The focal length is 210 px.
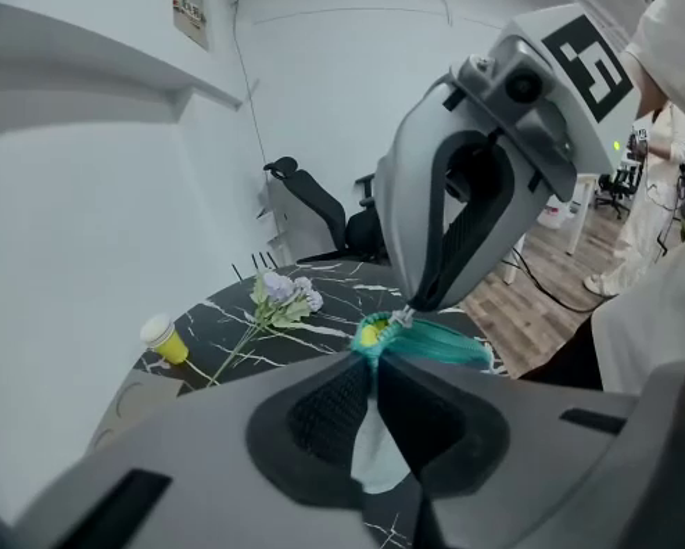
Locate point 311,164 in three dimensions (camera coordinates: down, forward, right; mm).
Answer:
(-881, 1546, -267)

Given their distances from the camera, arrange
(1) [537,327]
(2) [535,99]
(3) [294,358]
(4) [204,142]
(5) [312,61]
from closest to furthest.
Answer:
(2) [535,99]
(3) [294,358]
(4) [204,142]
(1) [537,327]
(5) [312,61]

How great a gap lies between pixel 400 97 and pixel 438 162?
6.166 feet

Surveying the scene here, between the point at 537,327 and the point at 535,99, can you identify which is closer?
the point at 535,99

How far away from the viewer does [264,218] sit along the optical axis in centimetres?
145.9

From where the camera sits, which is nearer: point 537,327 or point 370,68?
point 537,327

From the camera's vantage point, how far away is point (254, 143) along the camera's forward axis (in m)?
1.38

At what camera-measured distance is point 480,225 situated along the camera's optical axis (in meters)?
0.09

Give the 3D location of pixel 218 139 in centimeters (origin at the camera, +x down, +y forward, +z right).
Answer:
(-69.7, 91.1, -68.3)

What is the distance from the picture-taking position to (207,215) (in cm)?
93.4

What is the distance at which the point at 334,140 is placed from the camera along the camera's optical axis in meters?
1.46

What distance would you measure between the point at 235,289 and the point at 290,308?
0.28m

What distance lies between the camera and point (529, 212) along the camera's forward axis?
8.3 centimetres

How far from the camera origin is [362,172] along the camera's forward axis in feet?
5.35

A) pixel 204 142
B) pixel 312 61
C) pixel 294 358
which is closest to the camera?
pixel 294 358

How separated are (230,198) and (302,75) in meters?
1.08

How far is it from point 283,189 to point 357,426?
5.671 feet

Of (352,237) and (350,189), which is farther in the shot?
(350,189)

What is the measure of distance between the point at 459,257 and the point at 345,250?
58.75 inches

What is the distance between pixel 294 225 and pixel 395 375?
1.79 m

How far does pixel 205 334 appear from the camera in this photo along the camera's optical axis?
18.56 inches

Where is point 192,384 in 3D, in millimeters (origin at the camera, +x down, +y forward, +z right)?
(223, 358, -300)

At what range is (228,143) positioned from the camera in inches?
40.75
